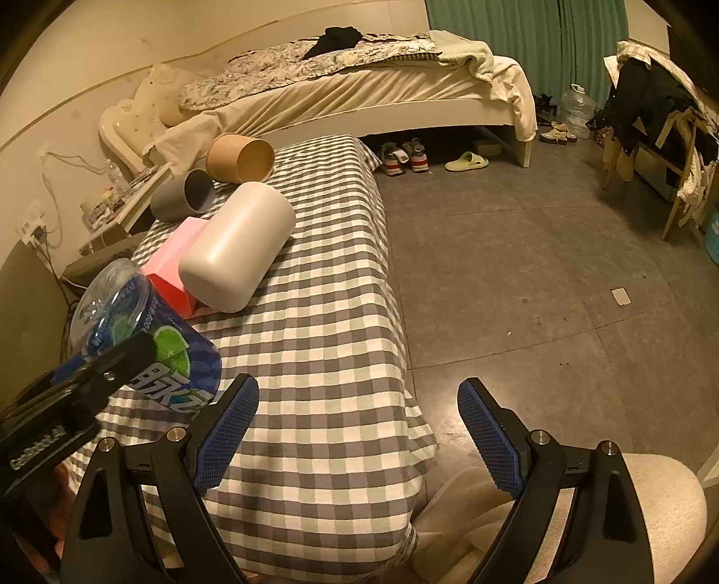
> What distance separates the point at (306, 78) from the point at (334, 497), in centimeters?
134.0
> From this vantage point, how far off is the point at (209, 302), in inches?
8.2
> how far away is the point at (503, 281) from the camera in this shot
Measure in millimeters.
790
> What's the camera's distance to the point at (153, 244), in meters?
0.346
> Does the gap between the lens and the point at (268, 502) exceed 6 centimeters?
yes
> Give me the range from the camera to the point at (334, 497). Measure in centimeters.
12.7
